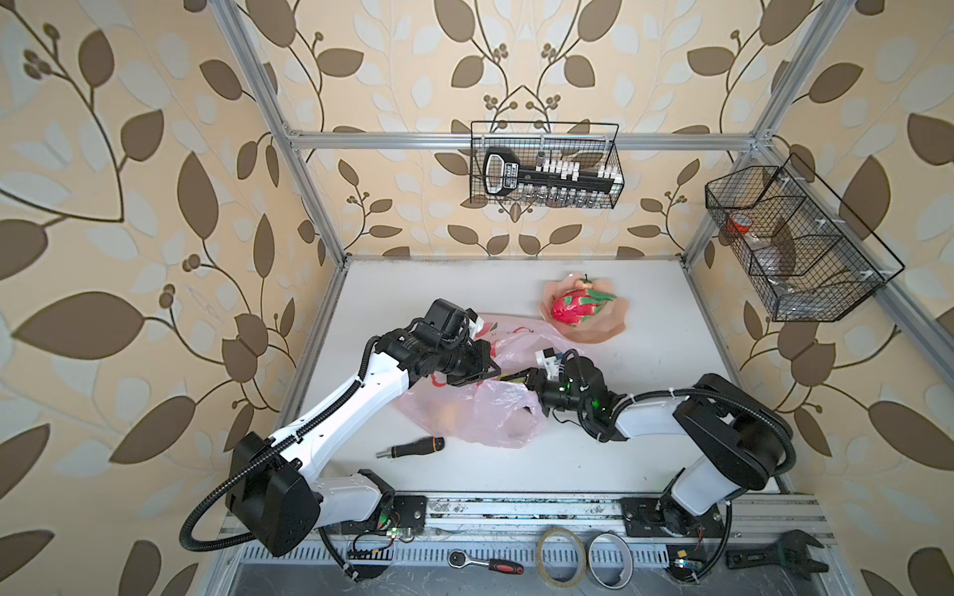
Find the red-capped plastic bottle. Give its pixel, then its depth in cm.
(773, 242), 84.0 cm
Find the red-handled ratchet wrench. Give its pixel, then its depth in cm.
(457, 558), 69.5 cm
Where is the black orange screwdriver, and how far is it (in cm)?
(433, 444), 81.9 cm
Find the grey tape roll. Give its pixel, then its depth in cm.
(626, 553), 71.5 cm
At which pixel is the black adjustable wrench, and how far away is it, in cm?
(788, 552), 70.7 cm
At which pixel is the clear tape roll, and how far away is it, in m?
(581, 545), 0.684 m
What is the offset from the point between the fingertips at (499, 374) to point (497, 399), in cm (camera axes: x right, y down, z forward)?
-0.5, 3.6, -5.4
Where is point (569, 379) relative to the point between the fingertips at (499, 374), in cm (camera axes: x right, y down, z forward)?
13.1, -0.5, -6.4
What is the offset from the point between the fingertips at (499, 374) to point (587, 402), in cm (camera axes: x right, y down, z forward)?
16.5, 4.0, -6.2
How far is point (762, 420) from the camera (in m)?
0.442
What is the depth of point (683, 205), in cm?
110.0
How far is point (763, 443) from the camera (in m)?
0.459
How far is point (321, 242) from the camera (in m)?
1.170
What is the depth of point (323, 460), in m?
0.439
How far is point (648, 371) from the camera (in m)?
0.968
